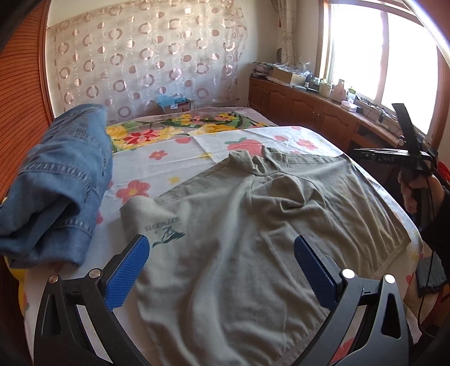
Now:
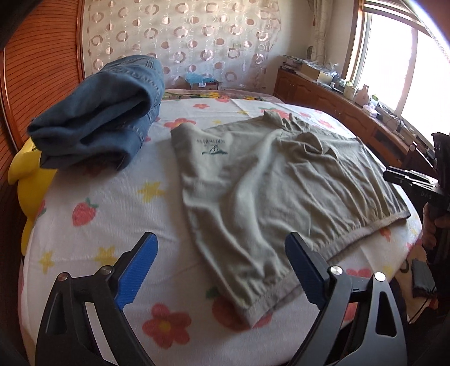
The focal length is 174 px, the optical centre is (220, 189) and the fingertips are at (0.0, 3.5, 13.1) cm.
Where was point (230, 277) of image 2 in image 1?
out of view
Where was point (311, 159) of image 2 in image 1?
[290, 218]
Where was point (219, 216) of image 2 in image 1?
[178, 332]
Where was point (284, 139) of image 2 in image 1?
[255, 193]
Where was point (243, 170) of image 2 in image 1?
[202, 263]
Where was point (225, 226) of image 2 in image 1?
[184, 344]
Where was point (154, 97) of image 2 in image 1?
[81, 192]
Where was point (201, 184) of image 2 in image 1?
[155, 292]
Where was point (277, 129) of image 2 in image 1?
[247, 177]
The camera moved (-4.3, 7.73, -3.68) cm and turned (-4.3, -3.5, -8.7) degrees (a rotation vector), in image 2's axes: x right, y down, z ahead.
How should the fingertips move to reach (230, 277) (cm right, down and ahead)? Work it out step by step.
Match in image 1: out of view, so can't triangulate
Estimated depth ~ 10.8 cm
Right of the camera ~ 0.7 cm
Down from the camera ~ 5.9 cm
From the fingertips = (right, down, depth) - fingertips = (0.7, 5.9, 10.8) - (0.0, 3.5, 13.1) = (0.7, 2.4, -2.3) cm
Between the fingers? maybe
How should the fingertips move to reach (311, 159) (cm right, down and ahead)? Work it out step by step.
Match in image 1: (290, 218)
Lens distortion: too large to triangulate
Estimated depth ~ 22.8 cm
Right of the camera ~ 13.3 cm
Down from the camera ~ -4.5 cm
From the fingertips = (right, down, depth) - fingertips = (13.3, -4.5, 22.8) - (0.0, 3.5, 13.1) = (13.3, -8.0, 9.7) cm
Between the fingers? no
